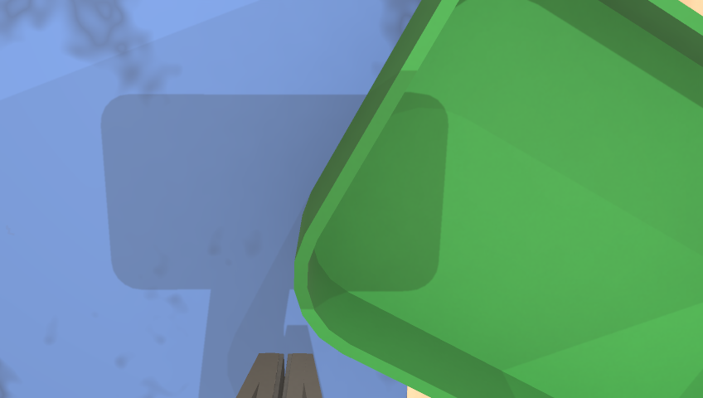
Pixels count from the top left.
Depth reading at the point at (340, 80)?
A. 11.8 cm B. 6.4 cm
A
how far away is the tray @ (520, 205) from the camera in this shot
A. 8.7 cm B. 17.2 cm C. 12.2 cm D. 24.2 cm
C
Checking: how far is the tray @ (520, 205) from the point at (325, 267)?
A. 2.6 cm B. 3.8 cm C. 1.8 cm
B
From the point at (622, 358), how far is the point at (340, 80)?
A. 4.0 cm B. 7.9 cm C. 15.3 cm
B
What distance is the point at (325, 267) from the camera at?
A. 12.5 cm B. 5.8 cm
A
How far would I have to move to get from the point at (273, 192) to the point at (95, 178) in a straight line?
A. 6.9 cm B. 3.3 cm
B
Give me the range from the camera to the point at (266, 157).
A. 12.2 cm B. 26.3 cm C. 5.7 cm
A
